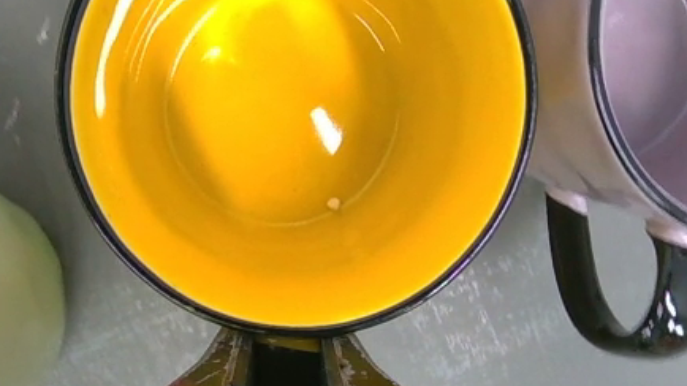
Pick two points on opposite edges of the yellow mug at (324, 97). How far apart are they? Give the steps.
True size ≈ 8.4 cm
Edge pixels: (57, 97), (534, 97)
Size in the image = 534 - 57 = 477 px
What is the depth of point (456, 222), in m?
0.120
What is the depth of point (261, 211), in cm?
14.6
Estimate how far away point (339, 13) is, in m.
0.135
